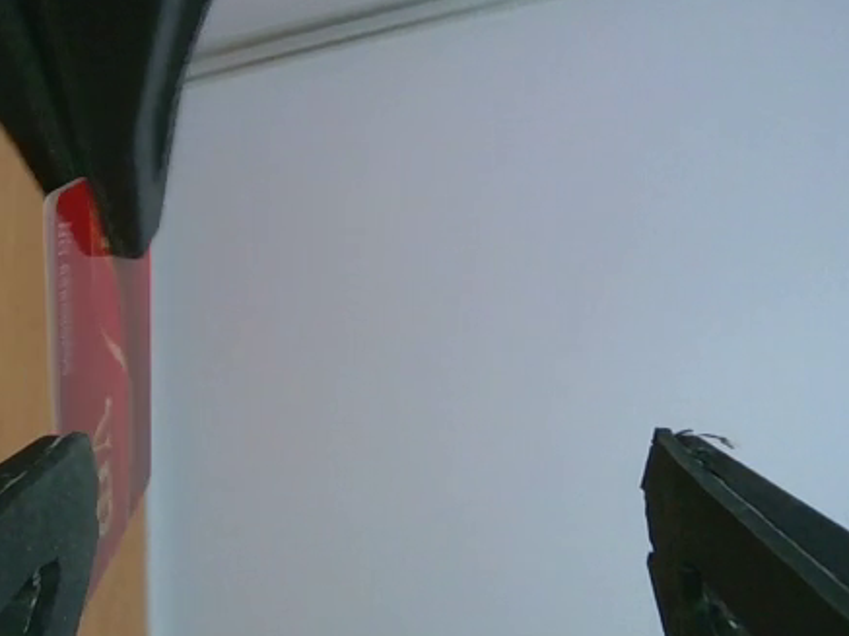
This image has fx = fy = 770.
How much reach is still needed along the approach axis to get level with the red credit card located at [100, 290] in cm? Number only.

5.1

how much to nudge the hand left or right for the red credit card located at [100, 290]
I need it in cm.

5.1 to the left

